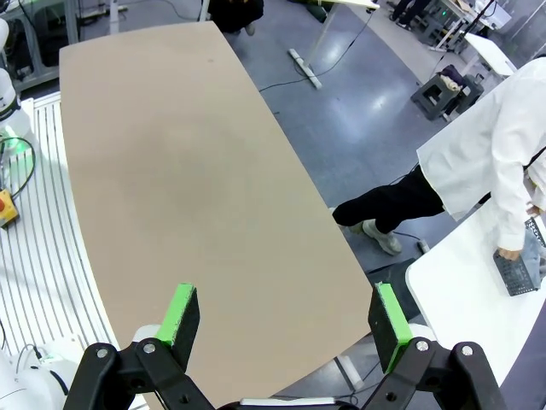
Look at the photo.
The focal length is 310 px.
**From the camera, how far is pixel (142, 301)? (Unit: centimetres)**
58.0

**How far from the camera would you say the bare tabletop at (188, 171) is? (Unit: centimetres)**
73.9

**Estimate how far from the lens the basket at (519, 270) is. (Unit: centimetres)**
88.7

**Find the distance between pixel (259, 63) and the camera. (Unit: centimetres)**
236.6

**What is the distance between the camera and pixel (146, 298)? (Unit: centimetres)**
58.5

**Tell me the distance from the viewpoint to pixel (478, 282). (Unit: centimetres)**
90.1

